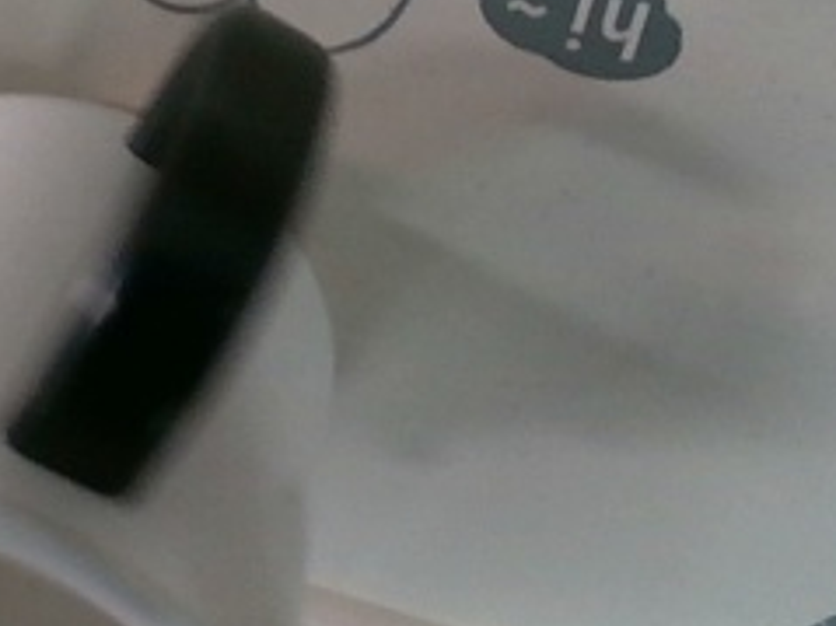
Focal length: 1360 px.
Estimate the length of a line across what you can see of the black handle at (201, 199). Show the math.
Real size ≈ 5.2 cm
Edge pixels: (70, 476), (285, 25)
Size in pixels = √((285 - 70)² + (476 - 25)²) = 500 px
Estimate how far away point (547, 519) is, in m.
0.235
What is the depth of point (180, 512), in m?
0.140
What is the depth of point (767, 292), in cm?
20.4
